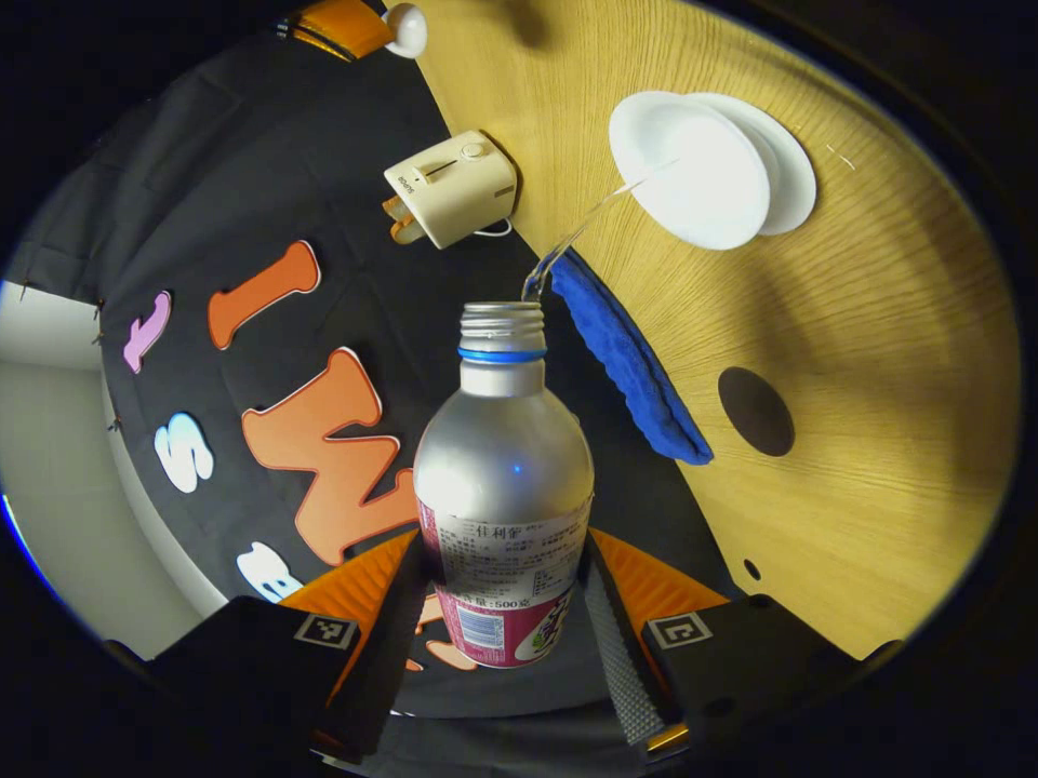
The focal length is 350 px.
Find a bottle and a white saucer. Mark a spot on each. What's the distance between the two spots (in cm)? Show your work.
Bottle: at (501, 468), depth: about 9.2 cm
White saucer: at (702, 198), depth: about 9.3 cm
Gap across the image: about 13.1 cm
Depth gap = 9.3 - 9.2 = 0.1 cm
Distance = sqrt(gap across the image^2 + depth gap^2) = sqrt(13.1^2 + 0.1^2) = 13.1 cm
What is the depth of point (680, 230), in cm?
11.4
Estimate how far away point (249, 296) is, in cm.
53.0
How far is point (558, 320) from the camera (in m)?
0.531
